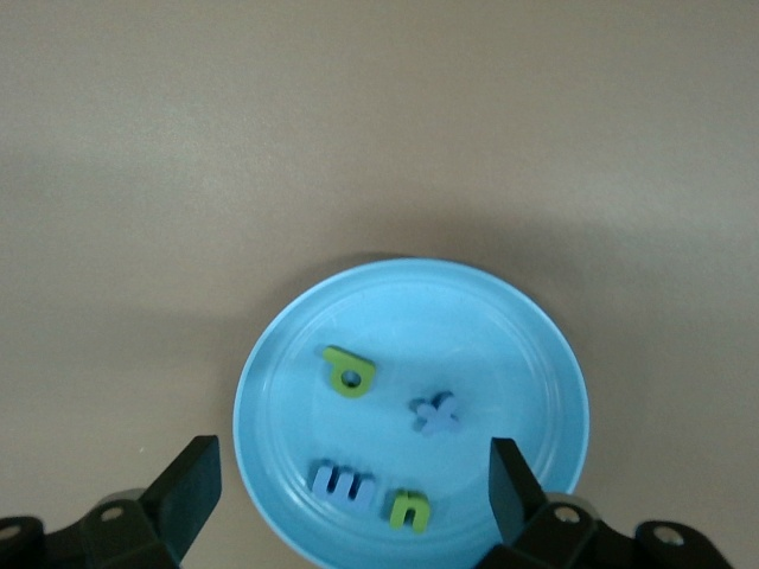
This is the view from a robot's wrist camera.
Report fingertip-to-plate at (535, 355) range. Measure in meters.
0.143 meters, roughly.
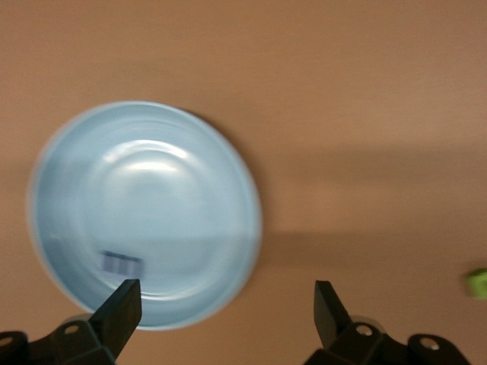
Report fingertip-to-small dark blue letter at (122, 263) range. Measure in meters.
0.151 meters, roughly.
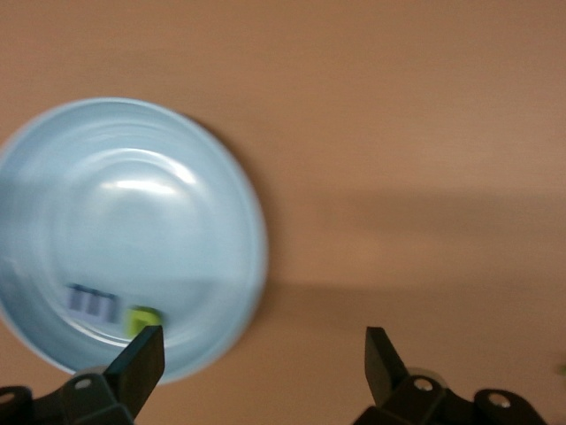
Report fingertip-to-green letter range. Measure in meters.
0.132 meters, roughly.
